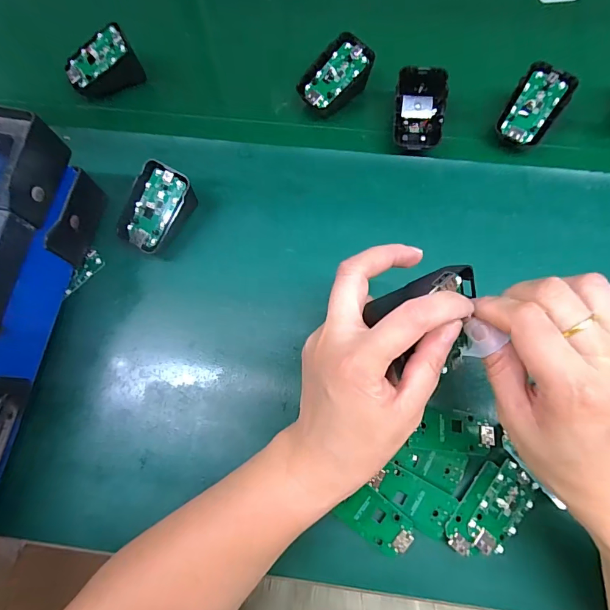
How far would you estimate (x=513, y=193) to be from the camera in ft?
1.104

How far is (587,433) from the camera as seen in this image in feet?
0.544

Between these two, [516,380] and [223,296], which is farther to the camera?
[223,296]

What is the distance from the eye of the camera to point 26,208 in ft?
0.838

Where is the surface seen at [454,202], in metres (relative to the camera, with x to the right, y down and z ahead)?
(0.132, -0.090, 0.336)

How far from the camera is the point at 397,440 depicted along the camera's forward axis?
0.192m

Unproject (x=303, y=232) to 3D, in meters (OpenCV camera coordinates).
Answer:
(-0.001, -0.064, 0.337)

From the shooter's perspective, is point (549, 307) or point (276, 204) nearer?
point (549, 307)

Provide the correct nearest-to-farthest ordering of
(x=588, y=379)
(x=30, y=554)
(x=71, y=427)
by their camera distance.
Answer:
1. (x=588, y=379)
2. (x=71, y=427)
3. (x=30, y=554)

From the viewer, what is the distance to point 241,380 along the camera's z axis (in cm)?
30.0

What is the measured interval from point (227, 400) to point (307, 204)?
18.2cm

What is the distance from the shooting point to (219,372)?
0.995 feet

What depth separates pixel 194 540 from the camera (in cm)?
21.6

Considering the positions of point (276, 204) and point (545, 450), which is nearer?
point (545, 450)

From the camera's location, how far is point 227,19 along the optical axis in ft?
2.903

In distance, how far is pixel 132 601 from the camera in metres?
0.211

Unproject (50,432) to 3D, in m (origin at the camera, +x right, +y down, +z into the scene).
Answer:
(-0.197, 0.099, 0.296)

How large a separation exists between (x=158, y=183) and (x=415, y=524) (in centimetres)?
32.2

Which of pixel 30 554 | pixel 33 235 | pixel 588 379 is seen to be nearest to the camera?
pixel 588 379

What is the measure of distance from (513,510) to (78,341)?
35.6cm

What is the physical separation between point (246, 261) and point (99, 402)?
0.162 metres

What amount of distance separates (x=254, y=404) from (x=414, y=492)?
0.430 feet

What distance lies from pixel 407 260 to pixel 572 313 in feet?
0.273
